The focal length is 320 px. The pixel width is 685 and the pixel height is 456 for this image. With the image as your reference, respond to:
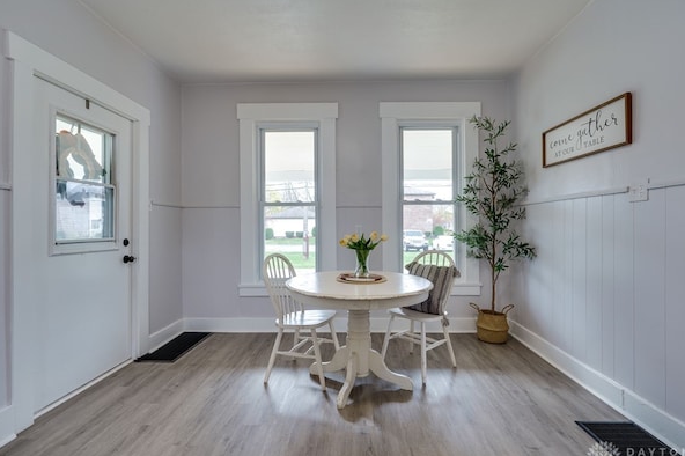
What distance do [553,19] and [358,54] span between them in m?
1.54

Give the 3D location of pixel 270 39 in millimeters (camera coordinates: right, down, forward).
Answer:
(-598, -1557, 2645)

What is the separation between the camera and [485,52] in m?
2.88

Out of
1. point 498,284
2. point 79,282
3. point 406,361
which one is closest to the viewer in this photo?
point 79,282

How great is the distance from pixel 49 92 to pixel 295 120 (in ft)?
6.65

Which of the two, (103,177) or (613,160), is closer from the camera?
(613,160)

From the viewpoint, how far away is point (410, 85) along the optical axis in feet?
11.3

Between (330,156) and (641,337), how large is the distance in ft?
9.32

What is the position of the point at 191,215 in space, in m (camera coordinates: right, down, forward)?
(-1.67, -0.14, 3.56)

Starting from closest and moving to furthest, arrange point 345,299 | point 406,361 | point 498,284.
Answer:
point 345,299
point 406,361
point 498,284

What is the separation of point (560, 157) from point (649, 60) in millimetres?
872

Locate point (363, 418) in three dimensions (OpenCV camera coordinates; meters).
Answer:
(0.13, 1.14, 1.92)

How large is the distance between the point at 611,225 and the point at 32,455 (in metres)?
3.55

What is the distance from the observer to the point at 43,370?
6.60ft

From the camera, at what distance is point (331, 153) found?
346cm

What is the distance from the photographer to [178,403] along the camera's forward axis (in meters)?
2.11

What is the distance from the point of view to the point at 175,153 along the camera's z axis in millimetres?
3422

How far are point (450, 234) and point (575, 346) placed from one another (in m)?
1.51

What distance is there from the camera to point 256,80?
3.42 m

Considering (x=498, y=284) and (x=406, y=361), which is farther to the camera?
(x=498, y=284)

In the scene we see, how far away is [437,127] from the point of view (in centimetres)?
358

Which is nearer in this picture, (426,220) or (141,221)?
(141,221)

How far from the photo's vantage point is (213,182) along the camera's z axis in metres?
3.54
